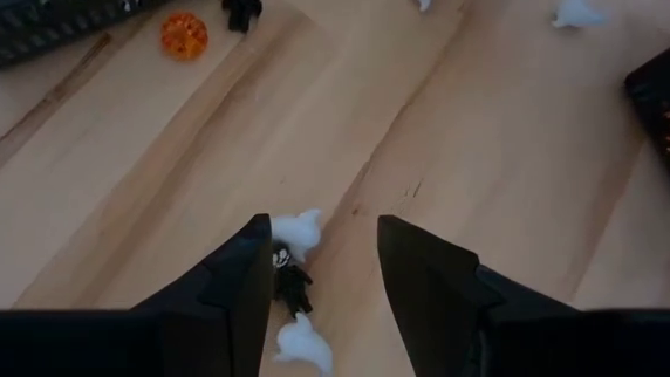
Q1. Quick check: width of the orange pumpkin @ (184,29)? No need to be exact.
A1. 2 centimeters wide.

Q2. From where this photo was taken, how far away is the orange pumpkin @ (184,29)? No need to be exact.
A2. Approximately 19 centimeters.

